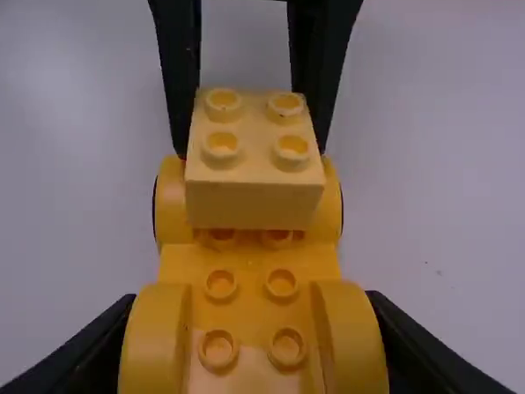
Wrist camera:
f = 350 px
Query: From the wrist cam's point of view, where is the block at (254, 174) relative to the gripper's aim, horizontally and vertically, in inches? Tell me briefly.
Result: Translate 0.0 inches to the left and 1.6 inches up.
Query: i need the depth for the block at (254, 174)
In inches, please. Tell me briefly.
Result: 3.2 inches or so.
